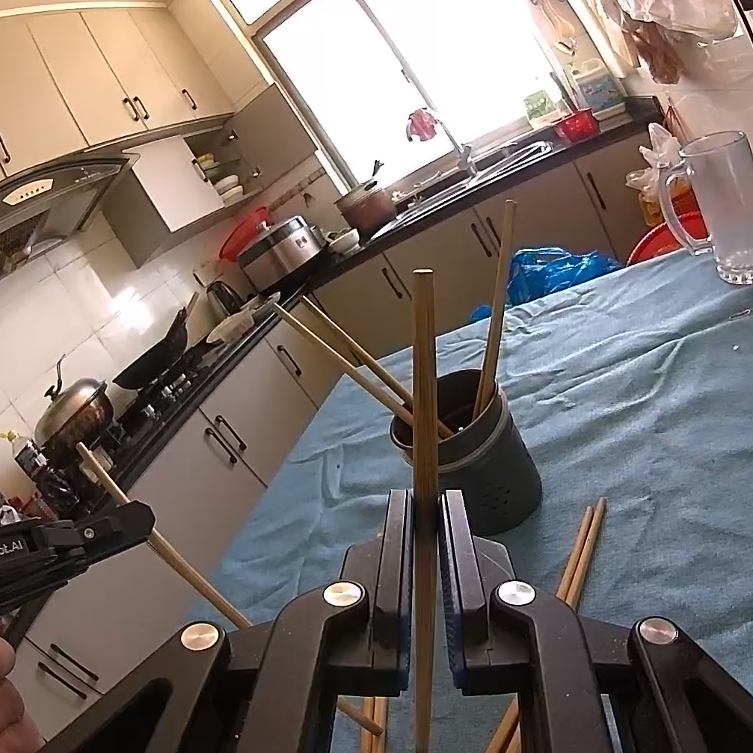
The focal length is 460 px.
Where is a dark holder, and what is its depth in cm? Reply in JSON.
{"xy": [486, 462], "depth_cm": 29.4}
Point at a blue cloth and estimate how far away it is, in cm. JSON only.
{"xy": [710, 425], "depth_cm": 28.9}
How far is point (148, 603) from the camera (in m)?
0.857
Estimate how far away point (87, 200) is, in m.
1.196
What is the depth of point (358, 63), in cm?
175.5
